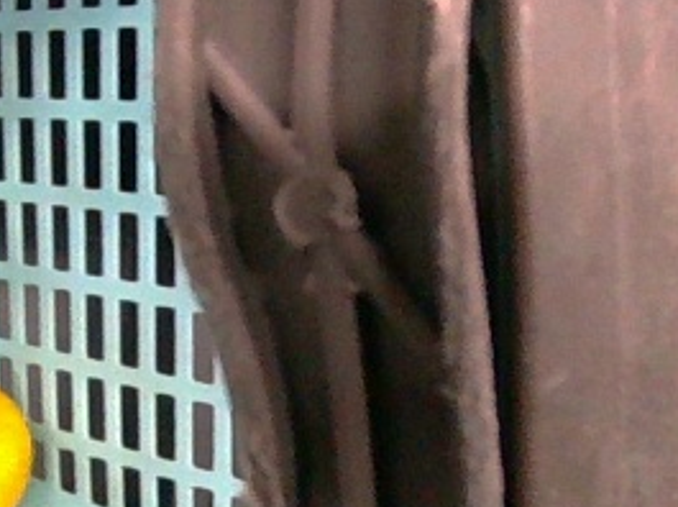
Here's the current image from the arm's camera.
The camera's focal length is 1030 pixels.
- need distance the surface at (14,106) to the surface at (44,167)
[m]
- 0.024 metres
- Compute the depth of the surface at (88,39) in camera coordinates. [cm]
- 30.8 centimetres
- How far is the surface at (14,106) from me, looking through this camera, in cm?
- 33.0 centimetres
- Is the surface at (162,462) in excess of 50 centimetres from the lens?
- Nope
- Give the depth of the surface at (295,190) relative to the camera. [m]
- 0.073 metres
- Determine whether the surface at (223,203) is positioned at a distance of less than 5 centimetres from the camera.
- Nope
